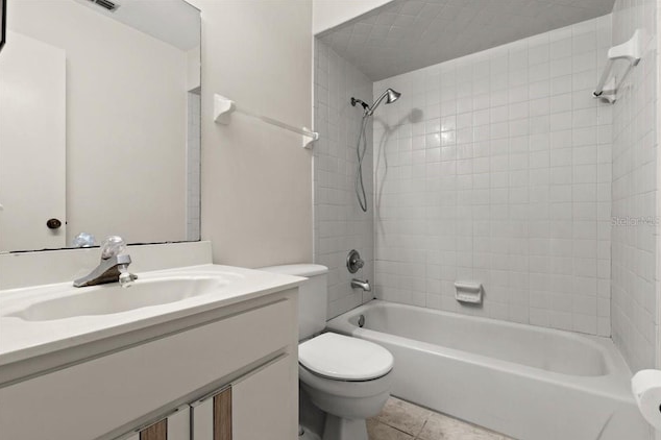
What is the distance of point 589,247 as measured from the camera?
1.79 meters

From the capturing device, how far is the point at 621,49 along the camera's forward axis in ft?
4.04

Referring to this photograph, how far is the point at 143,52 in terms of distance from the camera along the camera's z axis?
1.12 m

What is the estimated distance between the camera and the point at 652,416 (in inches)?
30.6

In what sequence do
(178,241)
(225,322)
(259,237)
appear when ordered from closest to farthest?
1. (225,322)
2. (178,241)
3. (259,237)

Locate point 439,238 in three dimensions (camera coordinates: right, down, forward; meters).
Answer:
(0.78, 0.13, 2.25)

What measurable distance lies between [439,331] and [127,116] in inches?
83.3

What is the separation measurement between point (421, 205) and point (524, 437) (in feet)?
4.70

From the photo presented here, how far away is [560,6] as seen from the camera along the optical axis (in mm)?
1659

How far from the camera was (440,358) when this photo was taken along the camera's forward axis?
1535 mm

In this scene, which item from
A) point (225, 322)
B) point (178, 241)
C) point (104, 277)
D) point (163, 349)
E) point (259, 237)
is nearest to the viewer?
point (163, 349)

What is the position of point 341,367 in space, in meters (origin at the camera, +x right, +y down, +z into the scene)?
(0.04, 0.56, 1.20)

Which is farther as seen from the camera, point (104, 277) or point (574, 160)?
point (574, 160)

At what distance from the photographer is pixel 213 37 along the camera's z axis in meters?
1.37

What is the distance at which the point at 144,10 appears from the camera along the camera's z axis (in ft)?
3.74

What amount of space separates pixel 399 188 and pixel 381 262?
0.60 meters

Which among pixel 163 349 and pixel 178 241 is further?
pixel 178 241

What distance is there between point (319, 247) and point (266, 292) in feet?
3.76

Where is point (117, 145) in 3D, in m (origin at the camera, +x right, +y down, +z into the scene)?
(-0.71, -0.25, 1.05)

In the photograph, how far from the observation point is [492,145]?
81.1 inches

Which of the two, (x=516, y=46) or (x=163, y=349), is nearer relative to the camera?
(x=163, y=349)

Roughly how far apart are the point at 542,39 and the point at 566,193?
944mm

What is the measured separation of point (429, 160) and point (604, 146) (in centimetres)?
97
